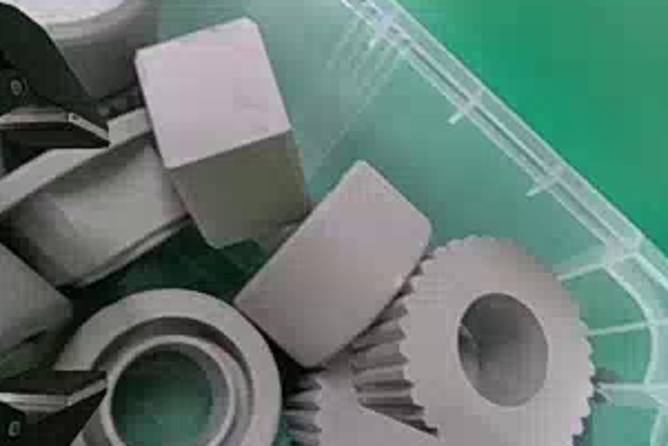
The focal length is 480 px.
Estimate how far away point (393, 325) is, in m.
0.202
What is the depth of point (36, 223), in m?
0.192
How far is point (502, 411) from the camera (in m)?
0.203
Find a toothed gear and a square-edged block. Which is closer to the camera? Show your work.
Toothed gear: at (480, 285), depth ≈ 21.5 cm
Square-edged block: at (223, 129), depth ≈ 17.8 cm
Depths: 17.8 < 21.5
Closer: square-edged block
